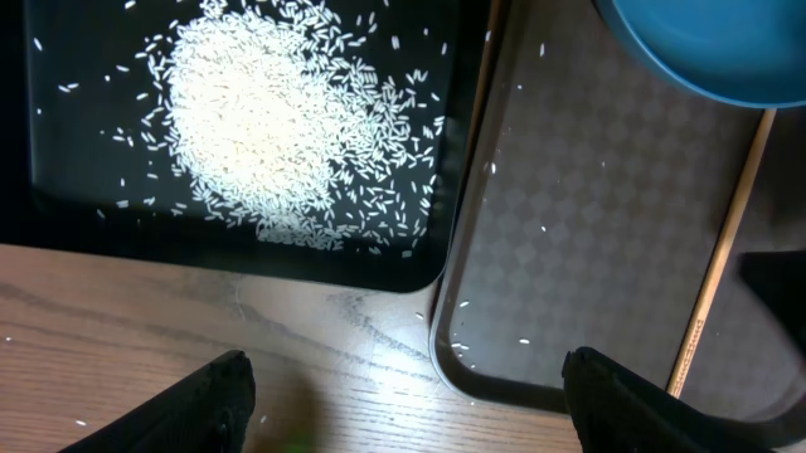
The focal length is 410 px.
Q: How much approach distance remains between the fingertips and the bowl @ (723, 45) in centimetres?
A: 19.9 cm.
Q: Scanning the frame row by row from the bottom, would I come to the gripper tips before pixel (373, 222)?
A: Yes.
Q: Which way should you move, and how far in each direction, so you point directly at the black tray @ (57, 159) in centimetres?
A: 21.4 cm left and 0.0 cm up.
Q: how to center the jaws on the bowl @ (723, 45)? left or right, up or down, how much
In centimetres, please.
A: 19.3 cm right and 6.3 cm up.
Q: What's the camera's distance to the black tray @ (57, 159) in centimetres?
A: 24.9 cm.
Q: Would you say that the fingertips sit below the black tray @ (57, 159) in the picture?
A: Yes.
